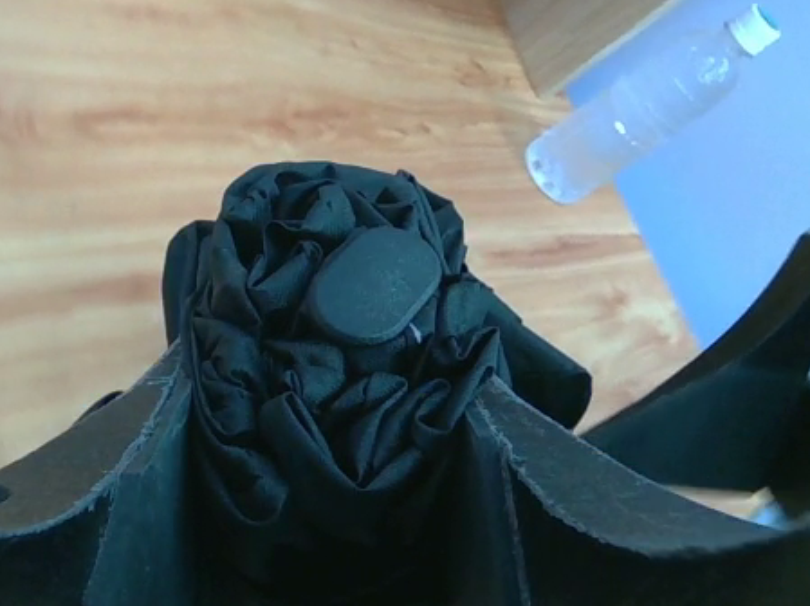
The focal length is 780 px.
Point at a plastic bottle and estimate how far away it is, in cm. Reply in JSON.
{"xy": [612, 130], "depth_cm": 62.0}
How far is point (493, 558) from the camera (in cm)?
9.0
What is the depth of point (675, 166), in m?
0.78
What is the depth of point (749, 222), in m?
0.73
